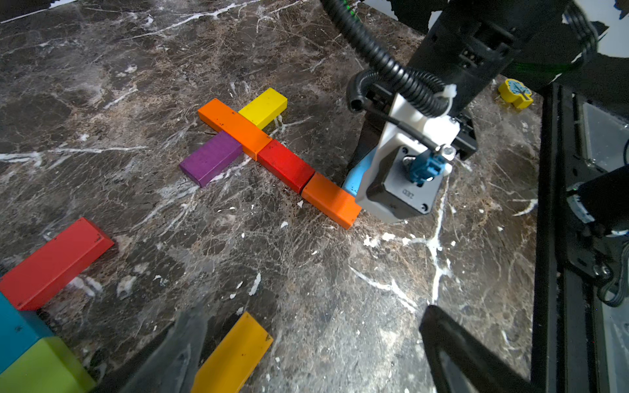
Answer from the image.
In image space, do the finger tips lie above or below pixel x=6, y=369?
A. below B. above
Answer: B. above
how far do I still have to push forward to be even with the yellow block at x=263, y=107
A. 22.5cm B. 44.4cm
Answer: A. 22.5cm
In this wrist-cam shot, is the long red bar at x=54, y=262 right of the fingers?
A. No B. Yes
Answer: A. No
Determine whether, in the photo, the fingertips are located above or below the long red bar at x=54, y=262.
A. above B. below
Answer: B. below
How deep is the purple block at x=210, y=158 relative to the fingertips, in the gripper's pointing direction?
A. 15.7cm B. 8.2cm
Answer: A. 15.7cm
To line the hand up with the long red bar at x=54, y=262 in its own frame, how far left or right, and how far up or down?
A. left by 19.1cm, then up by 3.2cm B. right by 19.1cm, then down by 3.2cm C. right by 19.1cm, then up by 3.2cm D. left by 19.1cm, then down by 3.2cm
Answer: D. left by 19.1cm, then down by 3.2cm
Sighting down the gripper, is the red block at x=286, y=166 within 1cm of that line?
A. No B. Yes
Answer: A. No
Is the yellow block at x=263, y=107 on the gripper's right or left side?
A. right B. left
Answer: B. left
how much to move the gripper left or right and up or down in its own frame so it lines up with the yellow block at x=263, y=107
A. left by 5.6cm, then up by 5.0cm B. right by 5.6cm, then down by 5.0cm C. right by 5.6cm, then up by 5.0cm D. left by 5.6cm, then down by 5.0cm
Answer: A. left by 5.6cm, then up by 5.0cm
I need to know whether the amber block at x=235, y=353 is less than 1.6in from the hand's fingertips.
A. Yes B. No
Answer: B. No
